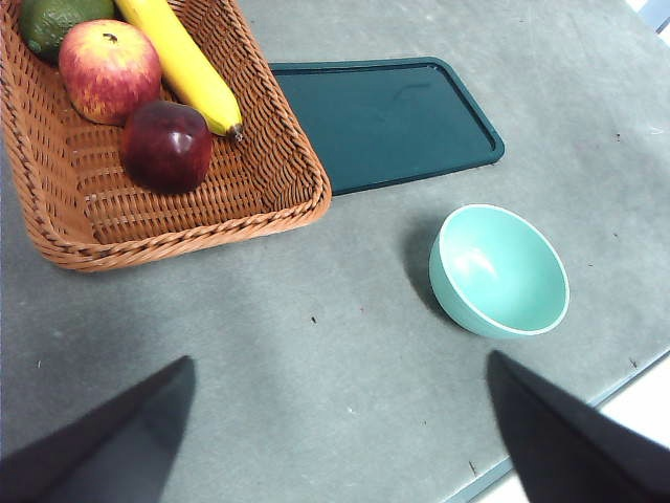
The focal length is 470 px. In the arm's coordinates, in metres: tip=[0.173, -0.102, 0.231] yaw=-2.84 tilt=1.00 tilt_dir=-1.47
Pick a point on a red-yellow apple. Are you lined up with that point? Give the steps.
Red-yellow apple: at (108, 60)
Where the gripper would land if lowered straight down: (243, 497)
Offset right in the picture ~ -0.132 m
Offset up in the picture ~ 0.252 m
Picture right, in the arm's axes = (cos(yaw), sin(yaw)) = (cos(-2.84), sin(-2.84)) = (-0.955, -0.297)
Picture up, in the arm's axes = (-sin(yaw), cos(yaw)) = (0.297, -0.955)
Move = offset right * picture right + offset up * picture up = -0.132 * (-0.955, -0.297) + 0.252 * (0.297, -0.955) = (0.201, -0.201) m
Goal = tip + move = (0.173, -0.102) + (0.201, -0.201) = (0.374, -0.303) m
Length of the move = sqrt(0.201**2 + (-0.201)**2) = 0.284 m
Lined up (within 0.02 m)? 0.284 >= 0.02, so no
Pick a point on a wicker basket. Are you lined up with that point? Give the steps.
Wicker basket: at (91, 220)
Where the gripper would land if lowered straight down: (243, 497)
Offset right in the picture ~ -0.127 m
Offset up in the picture ~ 0.166 m
Picture right, in the arm's axes = (cos(yaw), sin(yaw)) = (cos(-2.84), sin(-2.84)) = (-0.955, -0.297)
Picture up, in the arm's axes = (-sin(yaw), cos(yaw)) = (0.297, -0.955)
Move = offset right * picture right + offset up * picture up = -0.127 * (-0.955, -0.297) + 0.166 * (0.297, -0.955) = (0.171, -0.121) m
Goal = tip + move = (0.173, -0.102) + (0.171, -0.121) = (0.344, -0.223) m
Length of the move = sqrt(0.171**2 + (-0.121)**2) = 0.209 m
Lined up (within 0.02 m)? 0.209 >= 0.02, so no
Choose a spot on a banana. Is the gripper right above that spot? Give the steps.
Banana: at (190, 72)
Where the gripper would land if lowered straight down: (243, 497)
Offset right in the picture ~ -0.084 m
Offset up in the picture ~ 0.292 m
Picture right, in the arm's axes = (cos(yaw), sin(yaw)) = (cos(-2.84), sin(-2.84)) = (-0.955, -0.297)
Picture up, in the arm's axes = (-sin(yaw), cos(yaw)) = (0.297, -0.955)
Move = offset right * picture right + offset up * picture up = -0.084 * (-0.955, -0.297) + 0.292 * (0.297, -0.955) = (0.167, -0.254) m
Goal = tip + move = (0.173, -0.102) + (0.167, -0.254) = (0.340, -0.356) m
Length of the move = sqrt(0.167**2 + (-0.254)**2) = 0.304 m
Lined up (within 0.02 m)? 0.304 >= 0.02, so no
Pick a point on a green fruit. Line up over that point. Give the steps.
Green fruit: at (45, 20)
Where the gripper would land if lowered straight down: (243, 497)
Offset right in the picture ~ -0.189 m
Offset up in the picture ~ 0.298 m
Picture right, in the arm's axes = (cos(yaw), sin(yaw)) = (cos(-2.84), sin(-2.84)) = (-0.955, -0.297)
Picture up, in the arm's axes = (-sin(yaw), cos(yaw)) = (0.297, -0.955)
Move = offset right * picture right + offset up * picture up = -0.189 * (-0.955, -0.297) + 0.298 * (0.297, -0.955) = (0.269, -0.228) m
Goal = tip + move = (0.173, -0.102) + (0.269, -0.228) = (0.442, -0.330) m
Length of the move = sqrt(0.269**2 + (-0.228)**2) = 0.353 m
Already lined up (within 0.02 m)? 0.353 >= 0.02, so no
